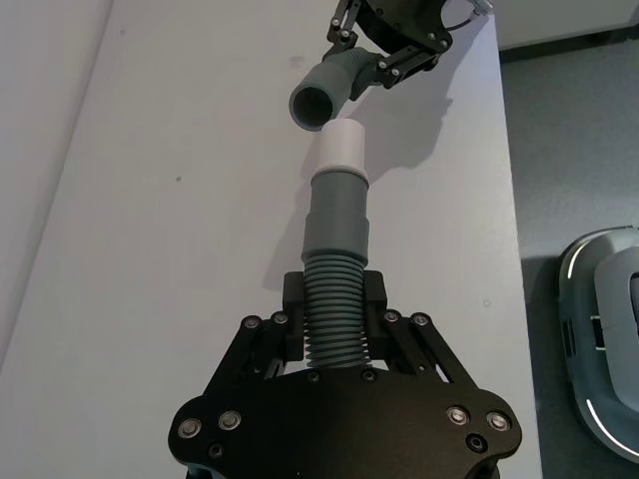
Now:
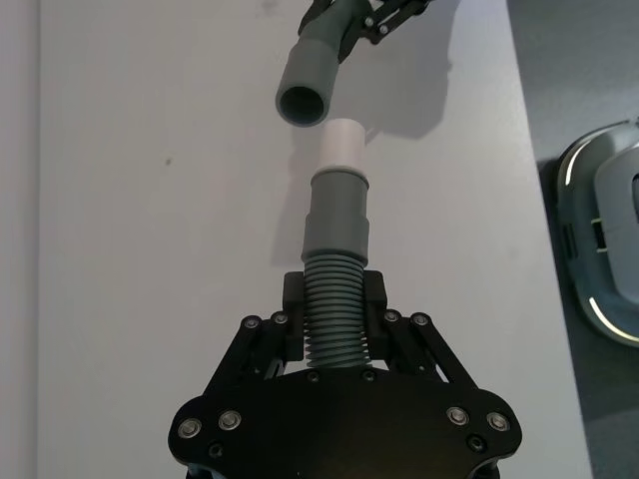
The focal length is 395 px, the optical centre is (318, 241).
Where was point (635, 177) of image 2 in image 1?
[633, 275]
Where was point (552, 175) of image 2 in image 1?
[554, 270]
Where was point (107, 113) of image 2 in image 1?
[136, 130]
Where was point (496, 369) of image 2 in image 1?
hidden
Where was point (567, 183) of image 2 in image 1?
[569, 277]
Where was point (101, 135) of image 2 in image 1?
[126, 147]
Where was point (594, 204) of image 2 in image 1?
[594, 299]
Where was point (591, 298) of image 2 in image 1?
[588, 400]
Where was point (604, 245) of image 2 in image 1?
[603, 344]
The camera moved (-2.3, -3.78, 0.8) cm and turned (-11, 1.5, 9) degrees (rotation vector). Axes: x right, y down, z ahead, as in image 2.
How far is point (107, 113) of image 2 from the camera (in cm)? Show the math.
Match in image 1: (136, 130)
Lens distortion: small
With the camera's turn undone = (136, 130) rotated by (11, -1.5, -9) degrees = (87, 75)
Disparity in y = 75 - 113 = -38 px
Pixels from centre = 75 - 241 = -166 px
Depth = (focal length · move down - pixels from centre · move ahead) / disparity = (395 · (-3.78) - (-166) · 0.8) / (-38) = (-1493.1 - (-132.8)) / (-38) = -1360.3 / (-38) = 35.8 cm
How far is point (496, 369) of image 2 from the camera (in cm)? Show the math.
Match in image 1: hidden, so can't triangulate
Depth ≈ 25.9 cm
